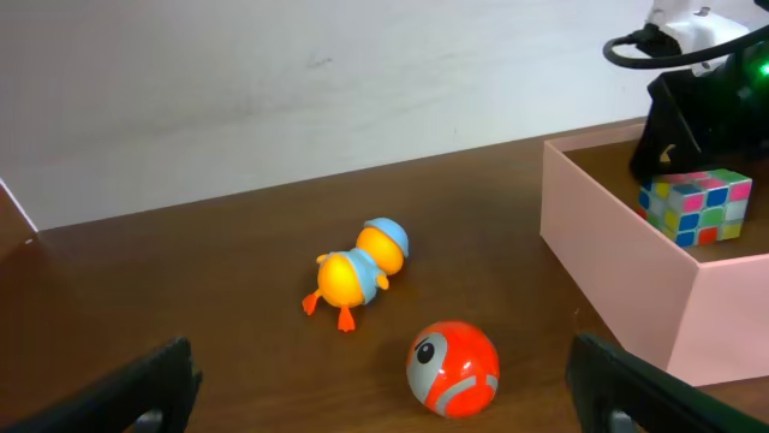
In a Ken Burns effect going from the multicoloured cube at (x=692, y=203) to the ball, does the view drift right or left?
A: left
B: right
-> A
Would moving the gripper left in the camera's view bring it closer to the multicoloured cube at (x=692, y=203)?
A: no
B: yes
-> A
